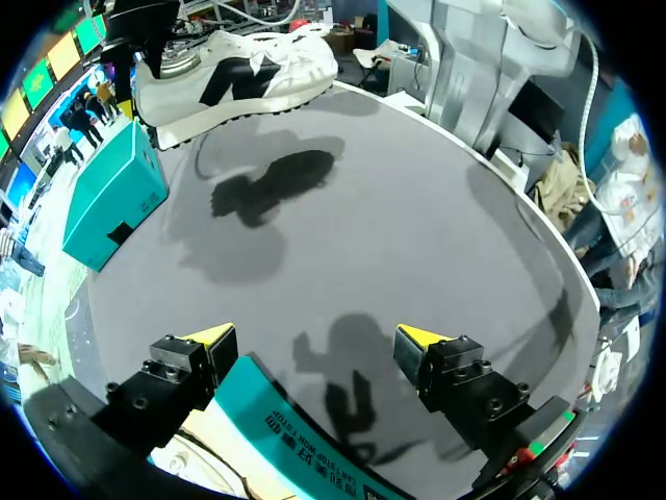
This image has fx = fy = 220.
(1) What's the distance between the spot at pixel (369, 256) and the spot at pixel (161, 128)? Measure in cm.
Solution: 33.5 cm
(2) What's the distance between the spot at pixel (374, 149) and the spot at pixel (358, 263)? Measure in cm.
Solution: 25.8 cm
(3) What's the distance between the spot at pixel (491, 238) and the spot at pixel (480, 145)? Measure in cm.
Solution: 62.4 cm
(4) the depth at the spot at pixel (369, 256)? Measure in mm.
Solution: It's 321 mm away.
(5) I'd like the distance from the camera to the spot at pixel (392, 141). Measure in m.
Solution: That's 0.436 m.
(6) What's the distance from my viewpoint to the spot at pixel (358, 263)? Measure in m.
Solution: The spot at pixel (358, 263) sits about 0.318 m away.
